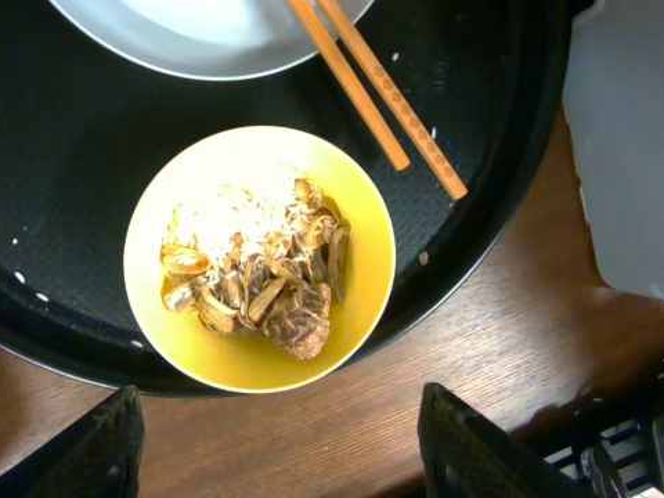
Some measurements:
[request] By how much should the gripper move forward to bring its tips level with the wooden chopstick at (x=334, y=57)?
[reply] Approximately 0.152 meters.
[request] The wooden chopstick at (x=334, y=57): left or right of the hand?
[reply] My answer: right.
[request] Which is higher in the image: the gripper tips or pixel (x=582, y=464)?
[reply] The gripper tips are higher in the image.
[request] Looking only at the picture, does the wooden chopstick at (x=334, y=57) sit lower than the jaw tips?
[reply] No.
